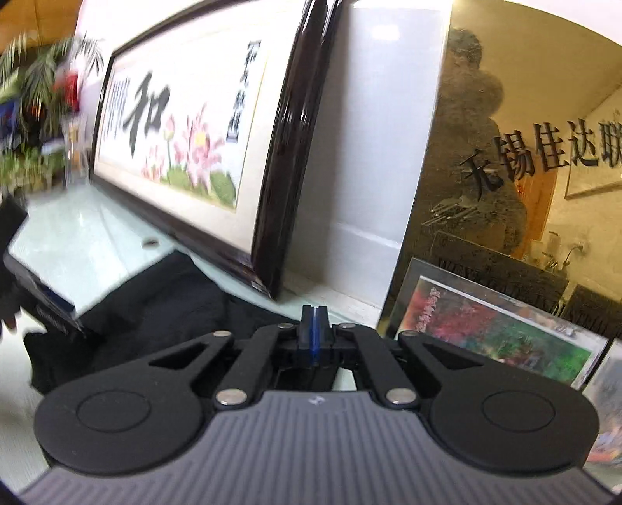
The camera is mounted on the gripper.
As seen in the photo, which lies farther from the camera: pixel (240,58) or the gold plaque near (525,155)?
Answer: pixel (240,58)
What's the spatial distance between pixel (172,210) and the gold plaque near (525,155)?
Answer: 53.9 cm
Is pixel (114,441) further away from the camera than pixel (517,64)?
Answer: nope
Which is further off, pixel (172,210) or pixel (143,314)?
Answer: pixel (172,210)
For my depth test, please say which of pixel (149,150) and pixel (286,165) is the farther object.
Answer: pixel (149,150)
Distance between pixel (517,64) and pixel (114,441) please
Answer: 34.4 cm
